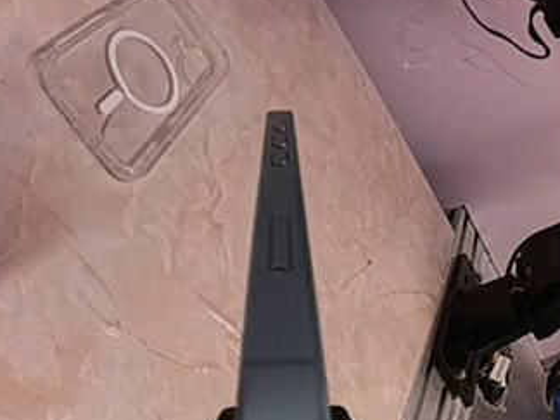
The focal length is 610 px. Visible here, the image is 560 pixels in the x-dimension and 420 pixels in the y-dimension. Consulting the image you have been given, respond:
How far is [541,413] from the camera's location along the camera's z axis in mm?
731

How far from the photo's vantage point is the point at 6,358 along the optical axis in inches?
8.18

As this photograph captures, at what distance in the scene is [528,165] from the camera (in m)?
0.718

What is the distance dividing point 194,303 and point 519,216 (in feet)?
1.856

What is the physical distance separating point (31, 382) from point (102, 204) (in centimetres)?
9.5

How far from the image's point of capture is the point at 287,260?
0.315ft

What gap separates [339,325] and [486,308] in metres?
0.213

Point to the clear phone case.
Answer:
(130, 76)

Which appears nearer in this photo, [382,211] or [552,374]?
[382,211]

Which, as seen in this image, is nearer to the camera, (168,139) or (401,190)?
(168,139)

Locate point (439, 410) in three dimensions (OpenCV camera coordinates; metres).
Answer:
(0.133, 0.171, 0.486)

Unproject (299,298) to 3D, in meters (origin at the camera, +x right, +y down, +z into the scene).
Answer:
(0.003, 0.013, 0.088)

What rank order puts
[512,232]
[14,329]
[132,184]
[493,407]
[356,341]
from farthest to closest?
[512,232] > [493,407] > [356,341] > [132,184] > [14,329]

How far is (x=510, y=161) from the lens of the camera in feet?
2.377

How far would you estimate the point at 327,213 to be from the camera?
0.463 meters

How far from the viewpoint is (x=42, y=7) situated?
0.287 m

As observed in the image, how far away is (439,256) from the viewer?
0.632 metres

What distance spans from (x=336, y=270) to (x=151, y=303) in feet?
0.611
